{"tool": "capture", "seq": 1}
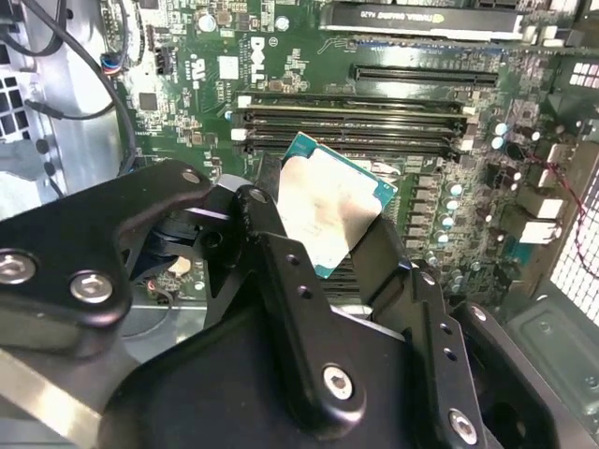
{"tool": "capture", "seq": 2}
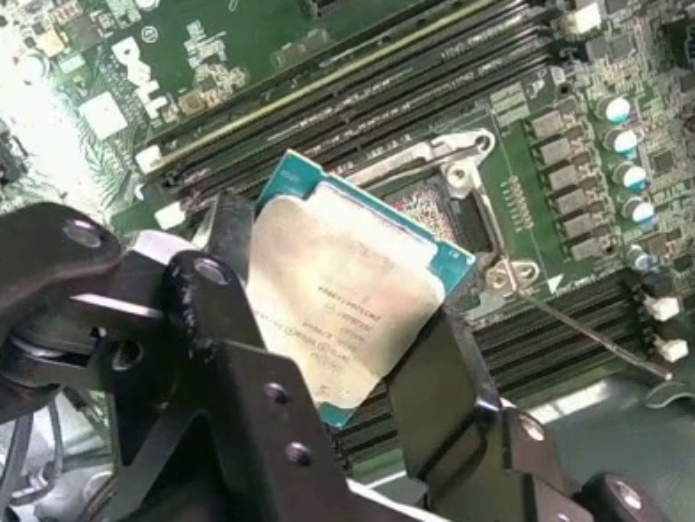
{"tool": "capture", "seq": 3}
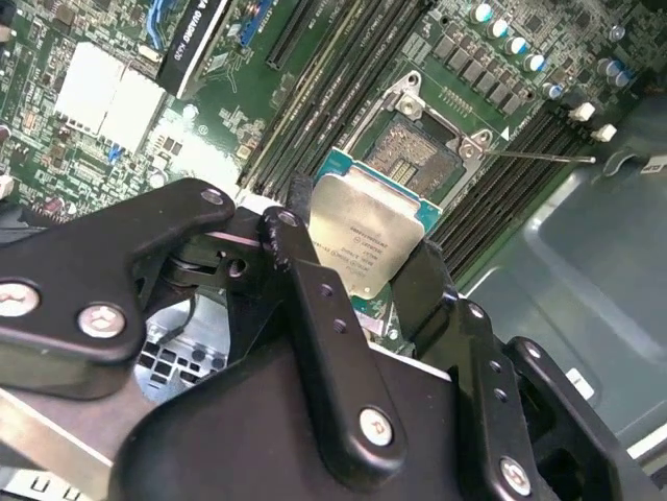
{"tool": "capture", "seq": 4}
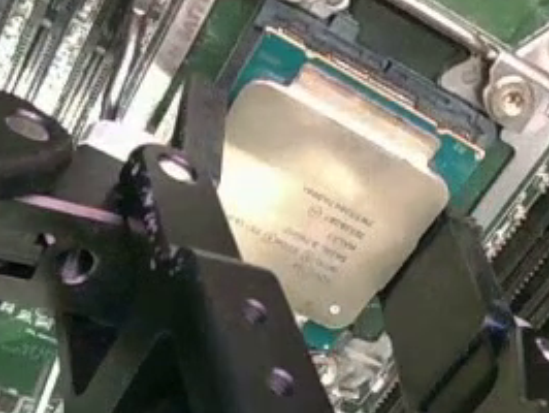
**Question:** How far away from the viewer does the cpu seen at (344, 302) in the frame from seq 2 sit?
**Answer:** Approx. 14.6 cm

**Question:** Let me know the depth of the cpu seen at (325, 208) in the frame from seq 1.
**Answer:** Approx. 14.5 cm

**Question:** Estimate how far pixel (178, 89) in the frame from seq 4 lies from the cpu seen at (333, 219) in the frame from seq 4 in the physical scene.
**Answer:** Approx. 3.8 cm

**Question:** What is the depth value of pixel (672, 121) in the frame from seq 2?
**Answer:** Approx. 26.7 cm

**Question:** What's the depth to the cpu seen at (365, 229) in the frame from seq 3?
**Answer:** Approx. 14.3 cm

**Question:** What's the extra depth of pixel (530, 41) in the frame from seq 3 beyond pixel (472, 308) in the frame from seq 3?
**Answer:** Approx. 10.1 cm

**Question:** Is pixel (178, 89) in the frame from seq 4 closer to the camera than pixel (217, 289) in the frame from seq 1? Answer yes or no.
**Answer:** No

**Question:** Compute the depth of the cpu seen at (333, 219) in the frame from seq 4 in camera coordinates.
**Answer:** Approx. 14.6 cm

